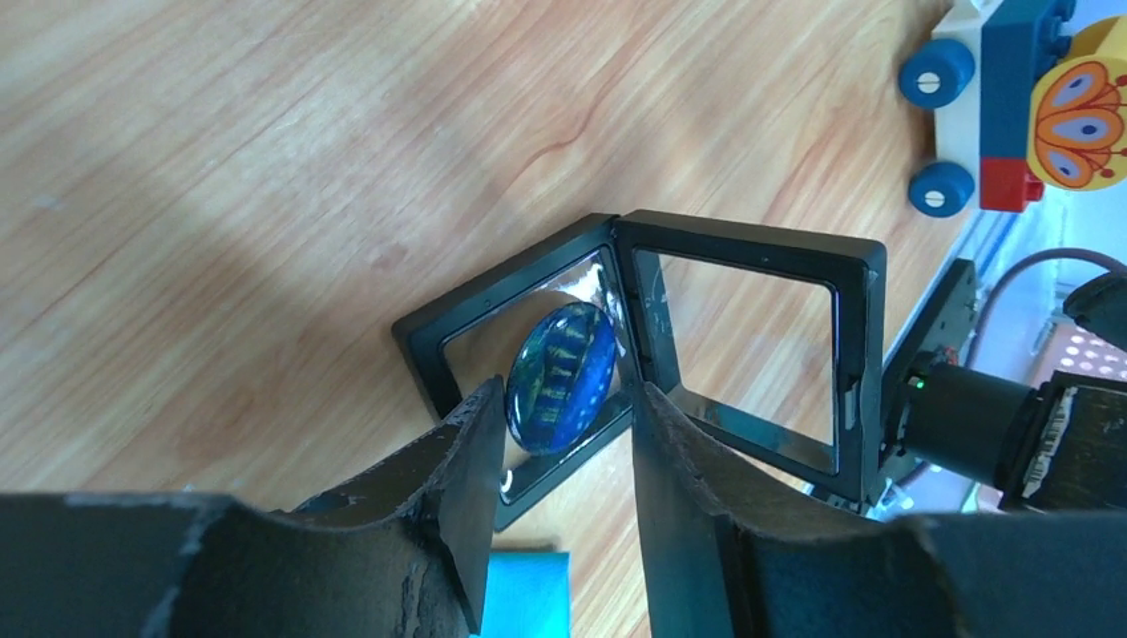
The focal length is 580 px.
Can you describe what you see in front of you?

I see a wood-grain surface with an open, black-framed case on it, and a shiny blue oval piece lies in one half of the case between my dark gripper fingers. A colourful toy made of building blocks, with a butterfly design, is at the upper right, and a bright cyan object is near the bottom. Some black equipment and a cable are at the right.

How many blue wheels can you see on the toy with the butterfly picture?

Two blue wheels.

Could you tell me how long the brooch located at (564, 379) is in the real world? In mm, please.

43 mm

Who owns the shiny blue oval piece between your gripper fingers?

I can't tell from a photo who owns it.

